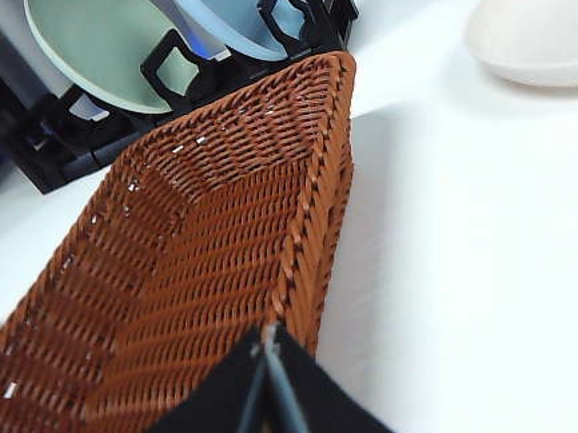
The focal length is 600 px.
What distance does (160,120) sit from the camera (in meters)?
0.627

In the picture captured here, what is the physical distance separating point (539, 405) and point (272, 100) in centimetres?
26.3

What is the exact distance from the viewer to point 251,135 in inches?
16.68

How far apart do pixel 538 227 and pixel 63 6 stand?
1.755 ft

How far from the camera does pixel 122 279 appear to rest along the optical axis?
387 mm

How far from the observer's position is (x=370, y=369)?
25.9cm

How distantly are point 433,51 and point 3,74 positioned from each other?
0.667 meters

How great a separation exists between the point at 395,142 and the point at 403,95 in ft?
0.208

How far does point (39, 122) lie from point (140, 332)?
1.491 ft

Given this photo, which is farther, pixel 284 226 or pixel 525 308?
pixel 284 226

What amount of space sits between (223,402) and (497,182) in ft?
0.838

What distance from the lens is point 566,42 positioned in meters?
0.378

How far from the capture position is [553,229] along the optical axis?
270 millimetres

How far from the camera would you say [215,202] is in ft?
1.435

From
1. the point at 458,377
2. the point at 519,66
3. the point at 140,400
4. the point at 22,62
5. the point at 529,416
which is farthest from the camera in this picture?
the point at 22,62

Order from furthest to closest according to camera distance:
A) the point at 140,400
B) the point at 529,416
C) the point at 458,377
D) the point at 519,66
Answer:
the point at 519,66 → the point at 140,400 → the point at 458,377 → the point at 529,416

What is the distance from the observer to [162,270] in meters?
0.400

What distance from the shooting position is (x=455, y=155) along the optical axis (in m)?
0.351

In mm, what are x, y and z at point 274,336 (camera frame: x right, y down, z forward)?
(-3, 24, 120)

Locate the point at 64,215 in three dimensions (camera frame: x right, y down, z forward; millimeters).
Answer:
(-232, -1, 615)

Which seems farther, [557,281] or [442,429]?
[557,281]

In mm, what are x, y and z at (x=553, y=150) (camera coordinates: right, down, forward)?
(134, -33, 312)

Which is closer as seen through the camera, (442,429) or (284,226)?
(442,429)
